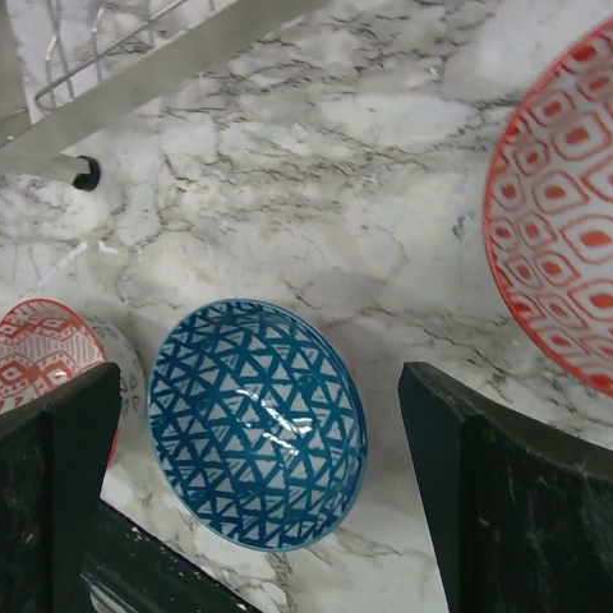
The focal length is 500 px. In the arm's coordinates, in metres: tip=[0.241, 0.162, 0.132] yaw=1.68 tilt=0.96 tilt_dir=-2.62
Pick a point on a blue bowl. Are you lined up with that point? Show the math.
Blue bowl: pixel (257, 411)
Spot straight below the gripper: (383, 336)
Error right in the image ≈ -0.068 m
Error up in the image ≈ -0.044 m
Image right, in the arm's axes = (cos(yaw), sin(yaw)) = (cos(1.68), sin(1.68)) = (-0.109, 0.994)
Image up, in the arm's axes = (-sin(yaw), cos(yaw)) = (-0.994, -0.109)
Move = error right * image right + error up * image up = -0.068 * (-0.109, 0.994) + (-0.044) * (-0.994, -0.109) = (0.051, -0.063) m
Goal = tip + move = (0.241, 0.162) + (0.051, -0.063) = (0.292, 0.099) m
Length of the move = sqrt(0.051^2 + (-0.063)^2) = 0.081 m
Lined up (within 0.02 m)? 0.081 >= 0.02, so no
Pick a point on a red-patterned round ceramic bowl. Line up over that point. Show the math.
Red-patterned round ceramic bowl: pixel (585, 220)
Spot straight below the gripper: (383, 336)
Error right in the image ≈ 0.087 m
Error up in the image ≈ 0.049 m
Image right, in the arm's axes = (cos(yaw), sin(yaw)) = (cos(1.68), sin(1.68)) = (-0.109, 0.994)
Image up, in the arm's axes = (-sin(yaw), cos(yaw)) = (-0.994, -0.109)
Move = error right * image right + error up * image up = 0.087 * (-0.109, 0.994) + 0.049 * (-0.994, -0.109) = (-0.058, 0.081) m
Goal = tip + move = (0.241, 0.162) + (-0.058, 0.081) = (0.183, 0.243) m
Length of the move = sqrt((-0.058)^2 + 0.081^2) = 0.100 m
Lined up before moving (within 0.02 m)? 0.100 >= 0.02, so no
